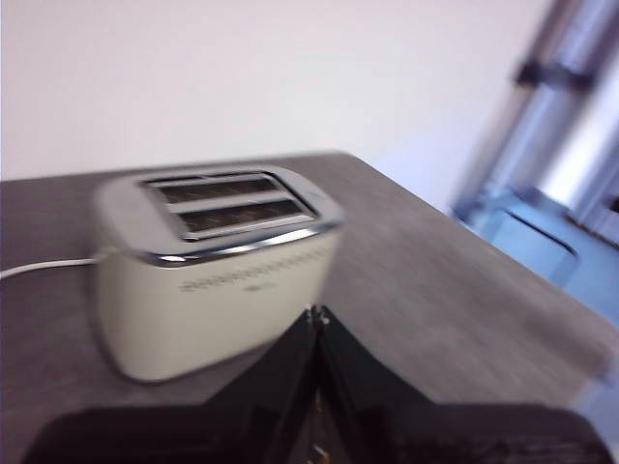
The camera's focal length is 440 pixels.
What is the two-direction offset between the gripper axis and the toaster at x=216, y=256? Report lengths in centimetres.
left 9.0 cm, then down 8.6 cm
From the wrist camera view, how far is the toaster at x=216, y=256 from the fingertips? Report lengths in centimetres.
about 27.5 cm
